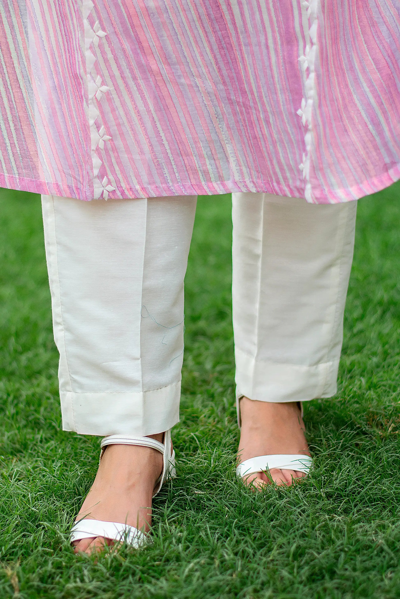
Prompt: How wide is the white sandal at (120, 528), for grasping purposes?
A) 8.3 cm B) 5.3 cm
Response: A

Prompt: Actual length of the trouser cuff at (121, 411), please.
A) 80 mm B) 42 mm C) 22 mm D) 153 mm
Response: D

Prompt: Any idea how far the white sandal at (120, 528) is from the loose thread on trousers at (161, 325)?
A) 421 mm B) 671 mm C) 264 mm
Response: C

